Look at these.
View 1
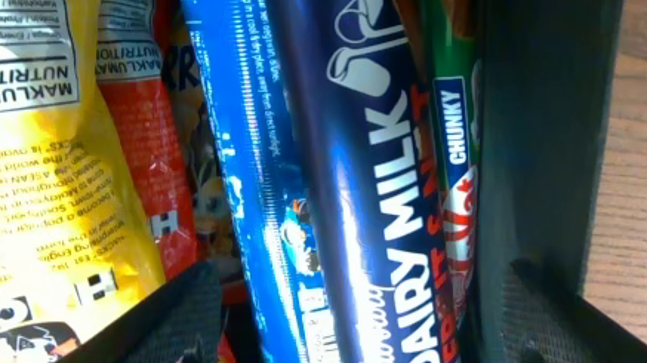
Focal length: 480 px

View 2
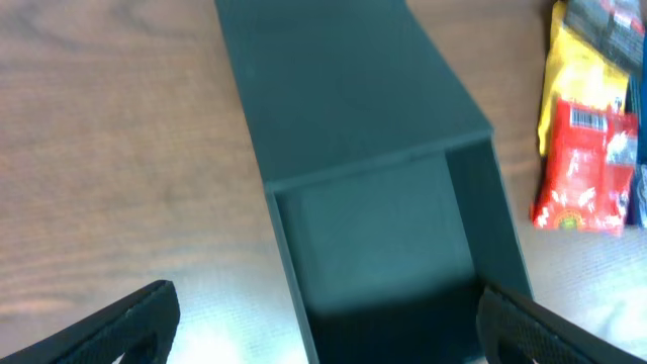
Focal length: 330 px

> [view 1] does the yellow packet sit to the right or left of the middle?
left
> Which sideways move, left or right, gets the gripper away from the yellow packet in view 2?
left
